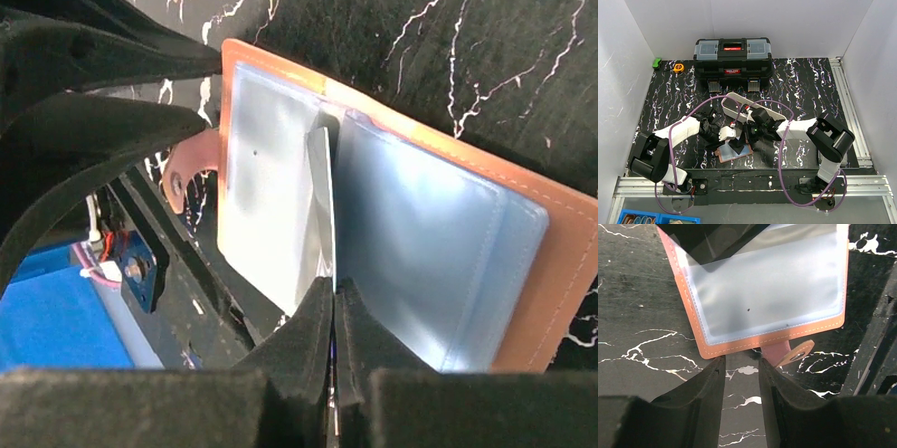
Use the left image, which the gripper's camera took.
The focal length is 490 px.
the card holder at 448,243 camera distance: 13.6cm
the thin pale-grey credit card at 321,203 distance from viewpoint: 17.4cm
farther from viewpoint the point at 510,35 vs the point at 65,168: the point at 65,168
